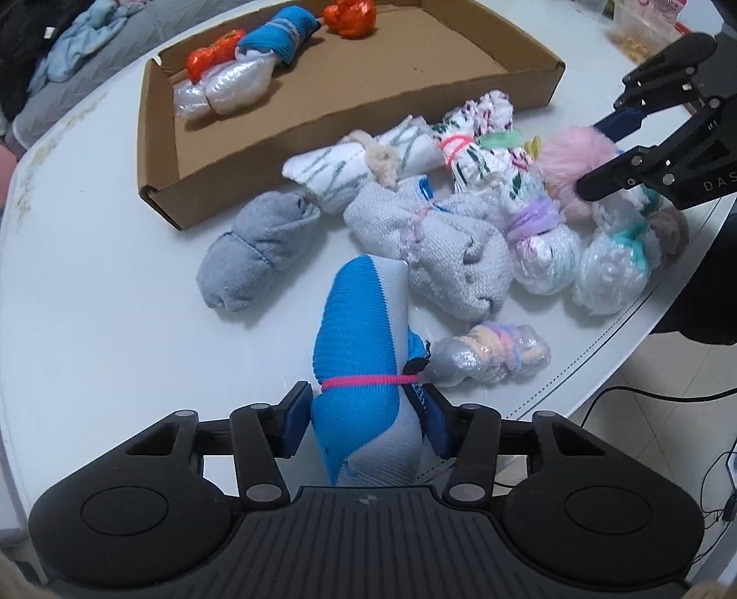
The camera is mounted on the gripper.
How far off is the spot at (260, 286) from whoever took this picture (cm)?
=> 16.3
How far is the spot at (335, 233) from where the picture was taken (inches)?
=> 7.6
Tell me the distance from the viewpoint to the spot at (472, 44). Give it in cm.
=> 25.1
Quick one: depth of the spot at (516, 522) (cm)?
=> 4.8
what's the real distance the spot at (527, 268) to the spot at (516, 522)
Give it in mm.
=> 127
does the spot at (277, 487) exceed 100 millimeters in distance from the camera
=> No
